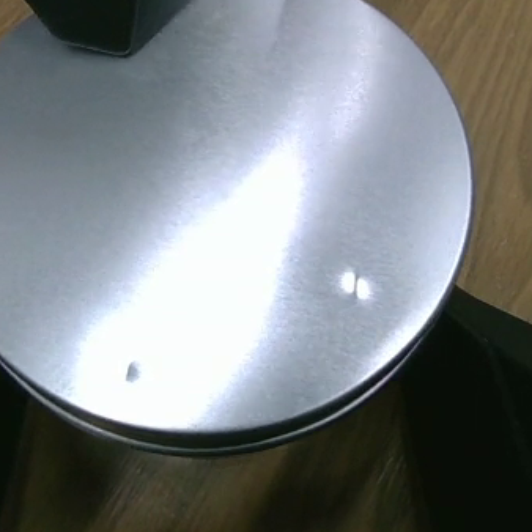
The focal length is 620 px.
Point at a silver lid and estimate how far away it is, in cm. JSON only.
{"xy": [203, 233], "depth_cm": 8.7}
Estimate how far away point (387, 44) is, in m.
0.102
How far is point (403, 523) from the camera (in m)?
0.127
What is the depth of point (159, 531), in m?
0.128
